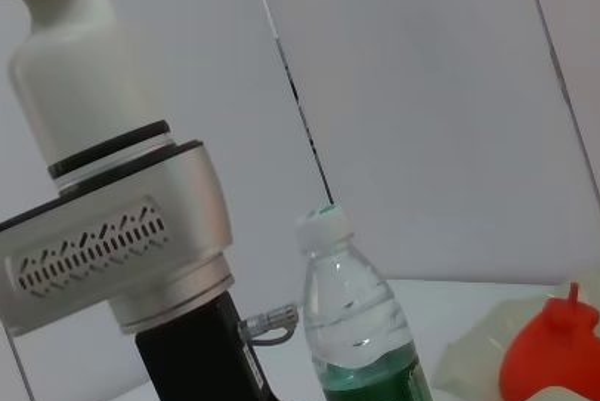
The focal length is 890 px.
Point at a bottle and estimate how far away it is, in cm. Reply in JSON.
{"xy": [359, 338], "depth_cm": 50.1}
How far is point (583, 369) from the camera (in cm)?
52.8
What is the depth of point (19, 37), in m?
0.93
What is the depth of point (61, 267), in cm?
38.0
